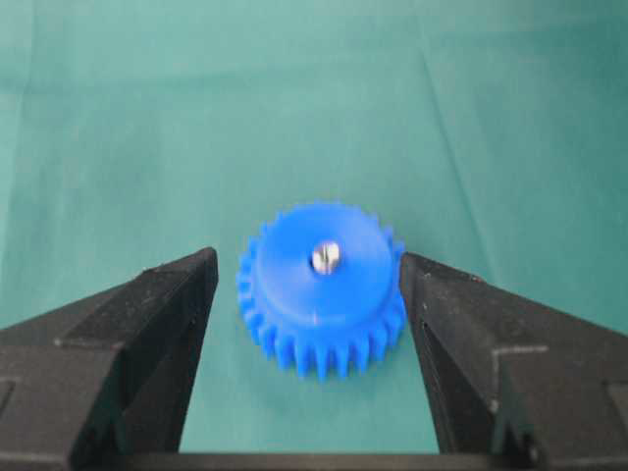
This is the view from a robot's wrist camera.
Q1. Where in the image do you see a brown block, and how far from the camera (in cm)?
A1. no brown block in view

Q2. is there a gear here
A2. yes

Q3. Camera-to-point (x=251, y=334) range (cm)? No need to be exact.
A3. 29 centimeters

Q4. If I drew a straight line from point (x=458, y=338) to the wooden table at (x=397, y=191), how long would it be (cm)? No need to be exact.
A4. can't see any wooden table

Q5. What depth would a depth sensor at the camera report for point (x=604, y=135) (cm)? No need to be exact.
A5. 35 centimeters

